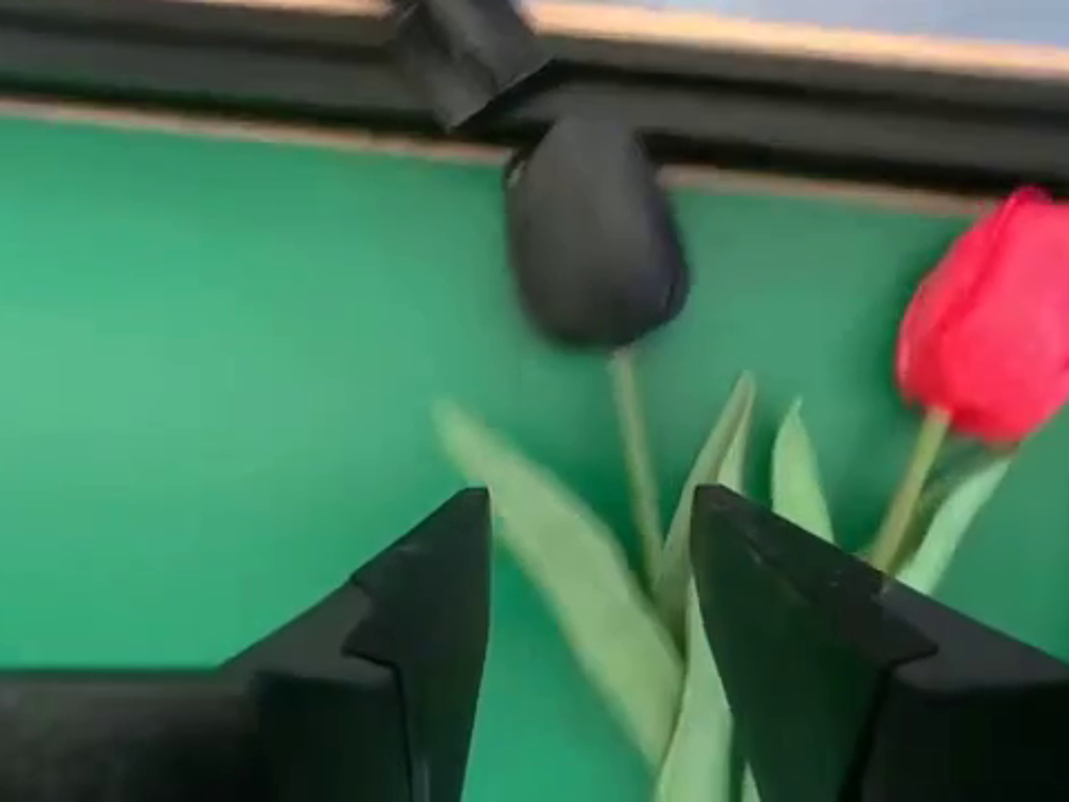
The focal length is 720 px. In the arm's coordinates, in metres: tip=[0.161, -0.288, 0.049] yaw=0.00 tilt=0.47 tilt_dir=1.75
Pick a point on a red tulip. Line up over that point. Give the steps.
Red tulip: pixel (1012, 313)
Going straight down, the gripper lands at: (588, 506)
Error right in the picture ≈ 0.082 m
Error up in the picture ≈ 0.038 m
Picture right, in the arm's axes = (cos(yaw), sin(yaw)) = (cos(0.00), sin(0.00)) = (1.000, 0.000)
Picture up, in the arm's axes = (-sin(yaw), cos(yaw)) = (0.000, 1.000)
Move = error right × picture right + error up × picture up = 0.082 × (1.000, 0.000) + 0.038 × (0.000, 1.000) = (0.082, 0.038) m
New position = tip + move = (0.161, -0.288) + (0.082, 0.038) = (0.243, -0.250) m
Length of the move = √(0.082² + 0.038²) = 0.090 m
Lined up before the move (within 0.02 m)? 0.090 ≥ 0.02, so no
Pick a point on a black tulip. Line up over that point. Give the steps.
Black tulip: pixel (591, 228)
Going straight down, the gripper lands at: (588, 506)
Error right in the picture ≈ 0.001 m
Error up in the picture ≈ 0.055 m
Picture right, in the arm's axes = (cos(yaw), sin(yaw)) = (cos(0.00), sin(0.00)) = (1.000, 0.000)
Picture up, in the arm's axes = (-sin(yaw), cos(yaw)) = (0.000, 1.000)
Move = error right × picture right + error up × picture up = 0.001 × (1.000, 0.000) + 0.055 × (0.000, 1.000) = (0.001, 0.055) m
New position = tip + move = (0.161, -0.288) + (0.001, 0.055) = (0.162, -0.233) m
Length of the move = √(0.001² + 0.055²) = 0.055 m
Lined up before the move (within 0.02 m)? 0.055 ≥ 0.02, so no
